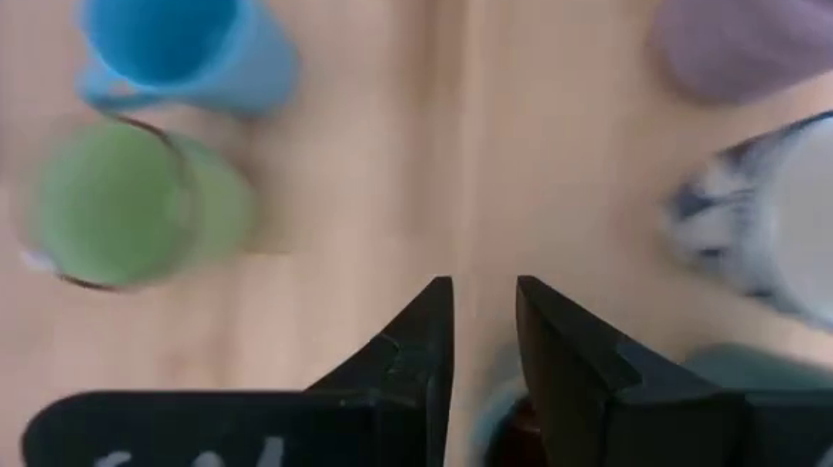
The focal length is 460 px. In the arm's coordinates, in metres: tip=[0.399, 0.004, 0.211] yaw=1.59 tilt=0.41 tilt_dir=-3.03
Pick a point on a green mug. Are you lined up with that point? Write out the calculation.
Green mug: pixel (138, 212)
Spot straight below the gripper: (473, 260)
Offset right in the picture ~ -0.196 m
Offset up in the picture ~ 0.028 m
Picture right, in the arm's axes = (cos(yaw), sin(yaw)) = (cos(1.59), sin(1.59)) = (-0.019, 1.000)
Picture up, in the arm's axes = (-sin(yaw), cos(yaw)) = (-1.000, -0.019)
Move = offset right * picture right + offset up * picture up = -0.196 * (-0.019, 1.000) + 0.028 * (-1.000, -0.019) = (-0.024, -0.197) m
Goal = tip + move = (0.399, 0.004) + (-0.024, -0.197) = (0.375, -0.193) m
Length of the move = sqrt((-0.024)**2 + (-0.197)**2) = 0.198 m
Lined up (within 0.02 m)? 0.198 >= 0.02, so no
